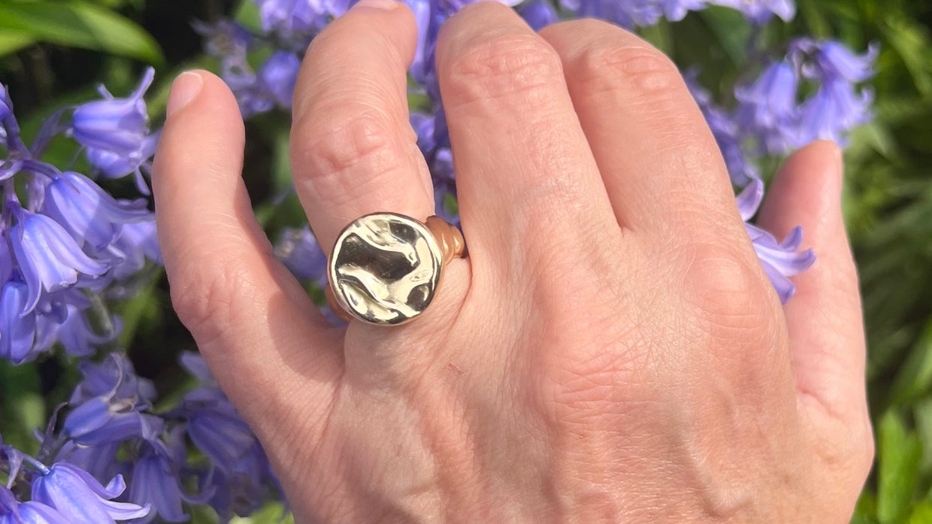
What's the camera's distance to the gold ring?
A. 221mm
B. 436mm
A. 221mm

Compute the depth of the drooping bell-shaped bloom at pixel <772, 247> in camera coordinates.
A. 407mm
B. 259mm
B. 259mm

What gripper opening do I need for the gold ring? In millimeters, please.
22mm.

